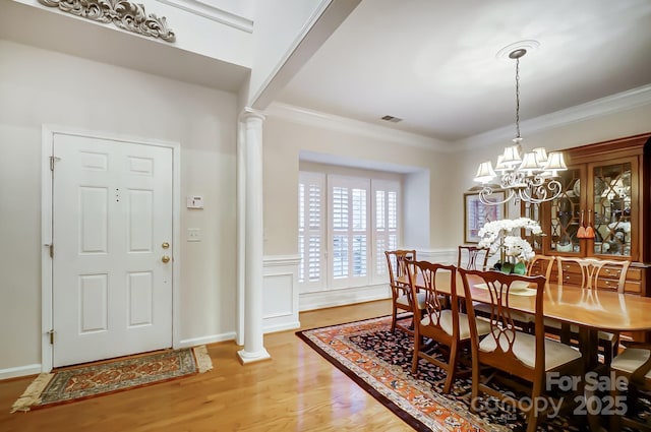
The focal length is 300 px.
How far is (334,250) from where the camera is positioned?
4.80 metres

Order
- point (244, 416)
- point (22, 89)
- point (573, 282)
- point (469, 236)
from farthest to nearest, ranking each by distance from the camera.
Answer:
point (469, 236), point (573, 282), point (22, 89), point (244, 416)

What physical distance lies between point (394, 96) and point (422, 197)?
2.27 meters

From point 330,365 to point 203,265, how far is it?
163 centimetres

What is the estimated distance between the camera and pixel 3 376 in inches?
94.0

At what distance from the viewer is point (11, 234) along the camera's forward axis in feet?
7.96

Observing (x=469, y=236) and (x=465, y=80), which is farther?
(x=469, y=236)

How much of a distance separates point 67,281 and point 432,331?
3.16 m

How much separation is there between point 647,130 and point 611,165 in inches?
21.1

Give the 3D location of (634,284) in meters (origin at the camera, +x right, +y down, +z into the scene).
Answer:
(3.12, 0.69, 3.00)

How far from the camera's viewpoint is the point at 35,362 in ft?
8.19

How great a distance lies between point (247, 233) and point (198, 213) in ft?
2.22

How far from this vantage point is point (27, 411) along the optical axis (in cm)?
201

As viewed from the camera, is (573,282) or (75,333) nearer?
(75,333)

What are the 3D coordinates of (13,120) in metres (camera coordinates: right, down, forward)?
(-2.56, -0.79, 2.45)

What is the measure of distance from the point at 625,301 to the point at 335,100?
3.21 metres

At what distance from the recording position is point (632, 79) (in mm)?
3025

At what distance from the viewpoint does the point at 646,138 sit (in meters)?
2.98

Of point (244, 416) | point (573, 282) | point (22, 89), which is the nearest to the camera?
point (244, 416)

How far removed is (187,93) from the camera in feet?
10.2

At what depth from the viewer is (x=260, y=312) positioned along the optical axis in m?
2.87

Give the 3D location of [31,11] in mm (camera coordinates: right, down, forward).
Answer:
(-2124, -1475, 2146)

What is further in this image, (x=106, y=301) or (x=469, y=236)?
(x=469, y=236)
